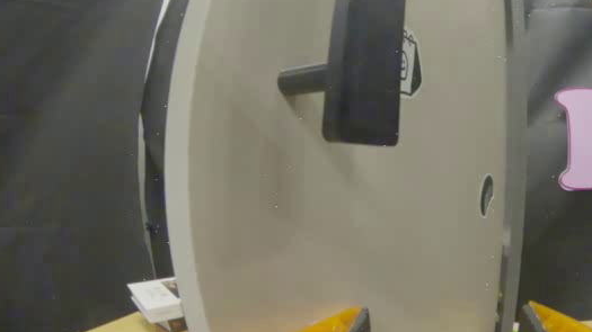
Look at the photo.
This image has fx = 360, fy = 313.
In this image, the depth of the surface at (540, 9) is roughly 68.4 cm.
Relative to the camera, the surface at (551, 285) sits at a depth of 69.6 cm.
In this image, the depth of the surface at (583, 86) is roughly 64.4 cm.
The camera is separated from the surface at (575, 5) by 63.3 cm.
The estimated depth of the surface at (547, 41) from the camera is 67.9 cm.
Measured from the camera, the farther of the surface at (147, 15) and the surface at (160, 289) is the surface at (147, 15).
